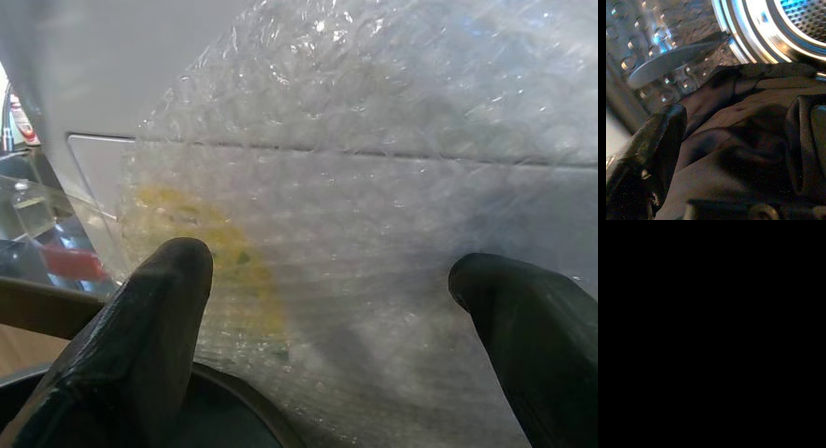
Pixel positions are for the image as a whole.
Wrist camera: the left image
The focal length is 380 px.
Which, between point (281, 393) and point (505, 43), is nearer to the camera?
point (505, 43)

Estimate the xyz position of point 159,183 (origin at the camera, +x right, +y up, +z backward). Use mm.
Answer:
(-51, 14, -132)

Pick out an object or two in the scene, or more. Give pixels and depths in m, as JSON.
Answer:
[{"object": "bubble wrap", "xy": [374, 186], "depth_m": 0.099}]

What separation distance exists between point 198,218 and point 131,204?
0.122 ft

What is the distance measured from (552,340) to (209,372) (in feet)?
0.553

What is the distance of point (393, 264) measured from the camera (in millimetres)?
107

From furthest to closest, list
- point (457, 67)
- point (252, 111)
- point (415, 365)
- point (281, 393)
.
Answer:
1. point (281, 393)
2. point (415, 365)
3. point (252, 111)
4. point (457, 67)

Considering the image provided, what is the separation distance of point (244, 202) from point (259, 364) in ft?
0.283

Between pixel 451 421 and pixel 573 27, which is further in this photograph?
pixel 451 421

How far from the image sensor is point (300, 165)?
0.104 meters

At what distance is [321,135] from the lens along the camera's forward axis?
0.097 meters

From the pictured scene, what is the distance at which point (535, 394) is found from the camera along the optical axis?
2.71 inches

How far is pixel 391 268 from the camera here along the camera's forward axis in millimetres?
107

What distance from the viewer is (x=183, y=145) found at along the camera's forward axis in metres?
0.119

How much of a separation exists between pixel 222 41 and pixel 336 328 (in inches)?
3.88

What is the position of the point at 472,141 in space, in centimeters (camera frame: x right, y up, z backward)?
(3.8, 1.9, -8.6)

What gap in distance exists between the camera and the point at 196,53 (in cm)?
10.4

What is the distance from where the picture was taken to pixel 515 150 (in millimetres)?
84
